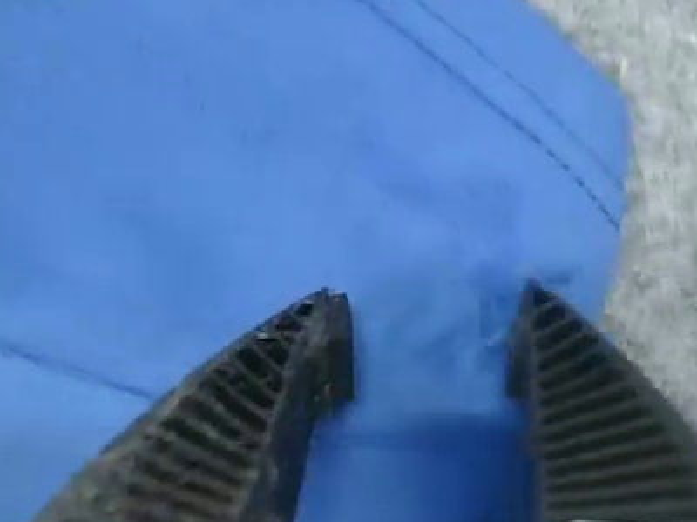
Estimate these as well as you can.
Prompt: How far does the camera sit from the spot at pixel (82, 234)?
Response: 14.8 centimeters

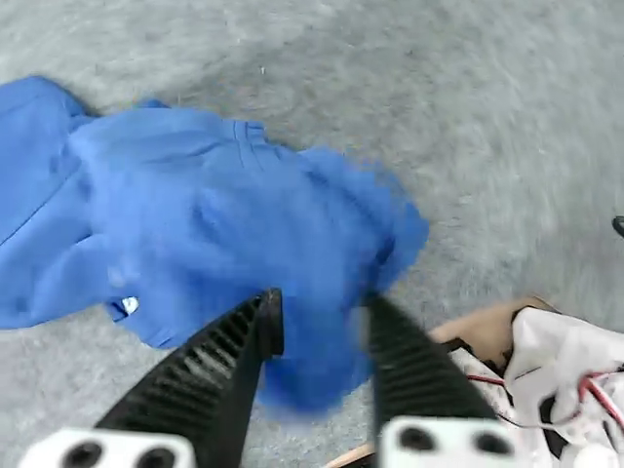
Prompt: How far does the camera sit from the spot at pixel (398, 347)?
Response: 10.2 centimeters

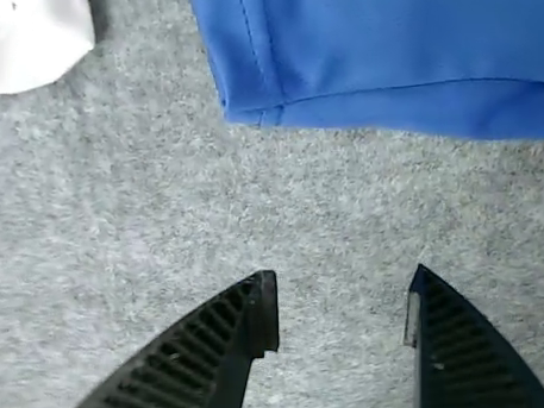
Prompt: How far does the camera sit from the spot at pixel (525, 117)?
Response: 16.8 centimeters

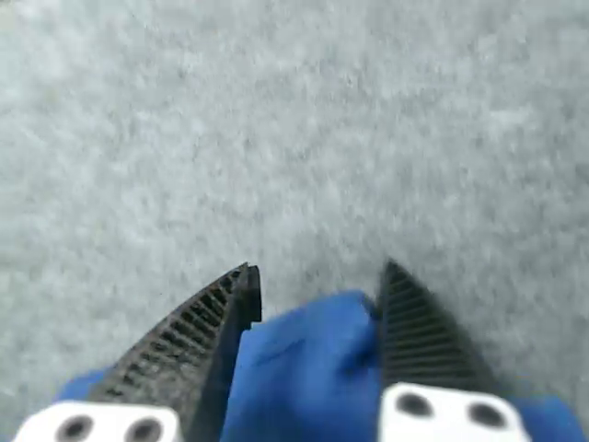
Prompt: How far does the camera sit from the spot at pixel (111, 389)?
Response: 8.3 centimeters

